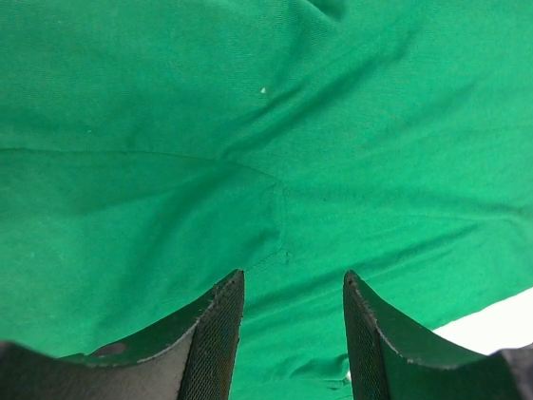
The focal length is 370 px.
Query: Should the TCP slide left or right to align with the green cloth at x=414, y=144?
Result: Right.
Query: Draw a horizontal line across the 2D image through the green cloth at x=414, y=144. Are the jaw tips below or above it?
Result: Below.
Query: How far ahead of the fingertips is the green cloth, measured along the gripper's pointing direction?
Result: 0.113 m.
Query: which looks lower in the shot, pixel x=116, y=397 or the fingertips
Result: Pixel x=116, y=397.
